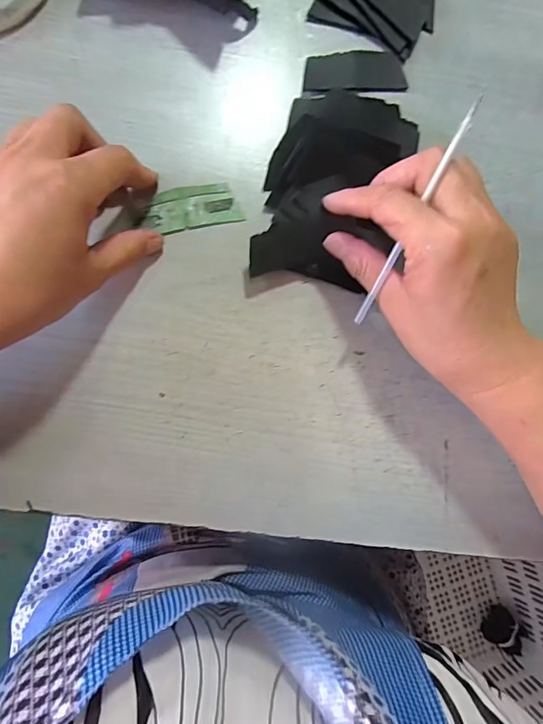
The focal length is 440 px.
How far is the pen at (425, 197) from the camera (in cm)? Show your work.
Opposite edges: (482, 95), (356, 324)
True span parallel to the image plane ≈ 14.4 cm
Span in pixels = √((482 − 356)² + (324 − 95)²) = 261 px
Depth = focal length × true span / span in pixels = 440 × 14.4 / 261 = 24.3 cm
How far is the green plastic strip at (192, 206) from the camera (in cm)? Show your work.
Opposite edges: (139, 225), (239, 206)
True span parallel to the image plane ≈ 6.7 cm
Span in pixels = √((239 − 139)² + (225 − 206)²) = 102 px
Depth = focal length × true span / span in pixels = 440 × 6.7 / 102 = 28.9 cm
